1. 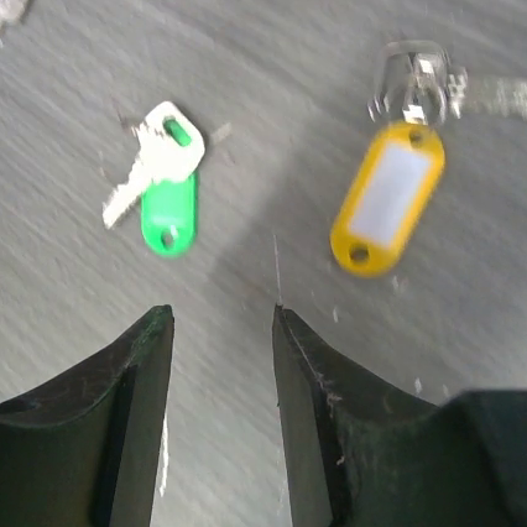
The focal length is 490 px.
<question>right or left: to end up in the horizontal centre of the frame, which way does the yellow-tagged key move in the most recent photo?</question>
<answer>Left.</answer>
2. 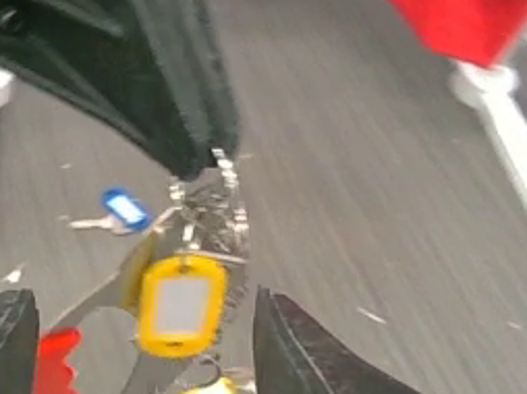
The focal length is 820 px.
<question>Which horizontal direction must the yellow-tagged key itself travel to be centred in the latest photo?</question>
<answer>Right.</answer>
